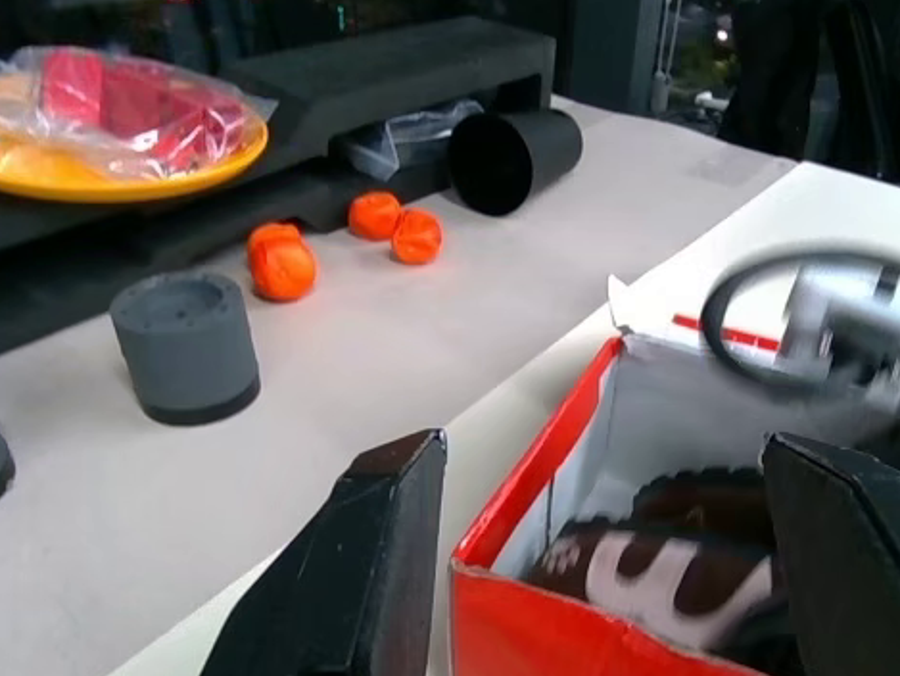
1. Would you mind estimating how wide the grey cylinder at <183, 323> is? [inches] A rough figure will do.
2 in
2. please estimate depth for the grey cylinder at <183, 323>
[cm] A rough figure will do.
35 cm
